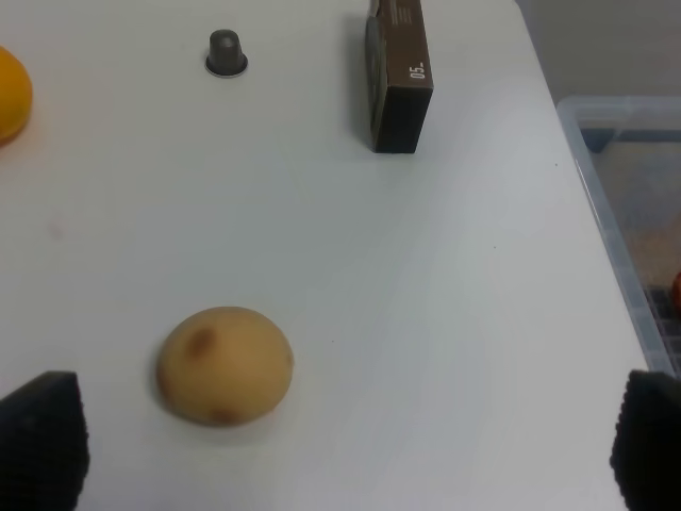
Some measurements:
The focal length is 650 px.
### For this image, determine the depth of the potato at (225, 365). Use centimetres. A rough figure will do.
34 centimetres

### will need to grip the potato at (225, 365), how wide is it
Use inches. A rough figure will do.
3 inches

